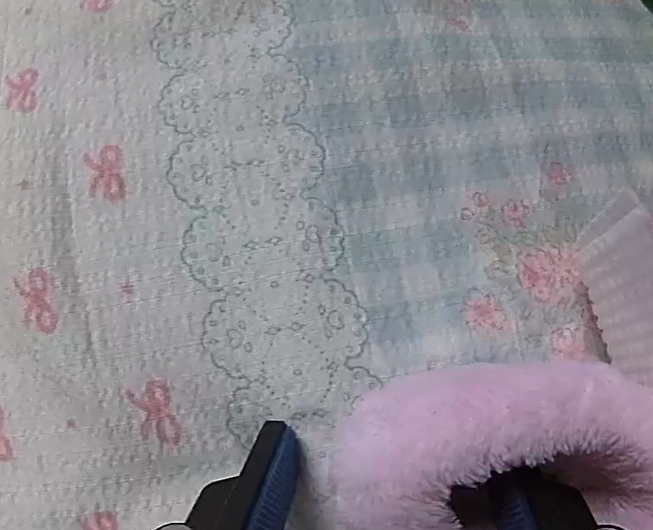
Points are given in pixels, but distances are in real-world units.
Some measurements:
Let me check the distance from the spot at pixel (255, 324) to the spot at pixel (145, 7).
approximately 98 mm
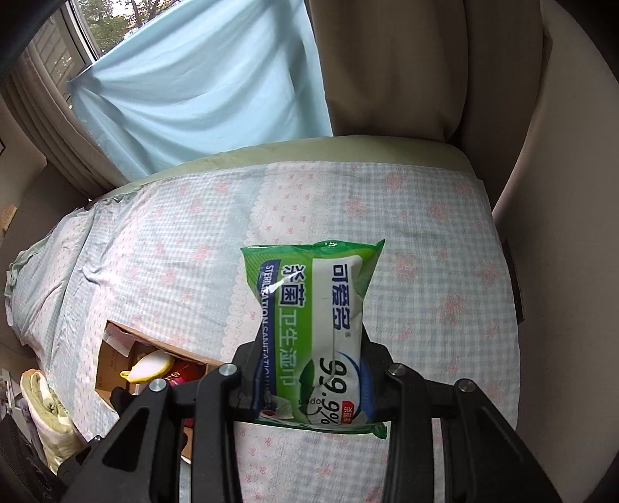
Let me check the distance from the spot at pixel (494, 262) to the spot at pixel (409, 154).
approximately 336 mm
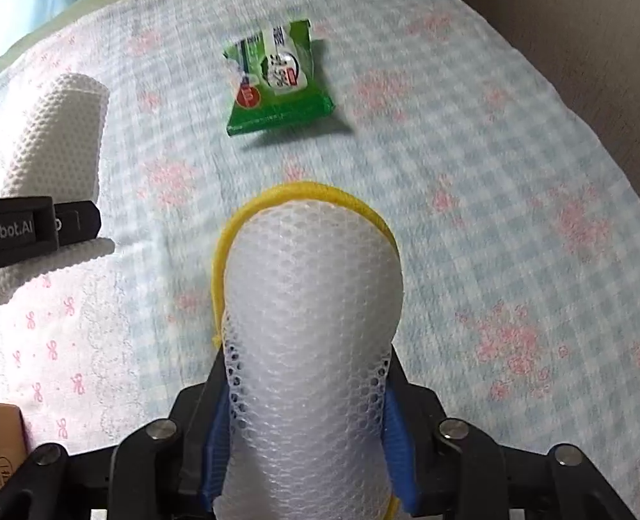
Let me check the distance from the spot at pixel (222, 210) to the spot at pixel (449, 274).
approximately 156 mm
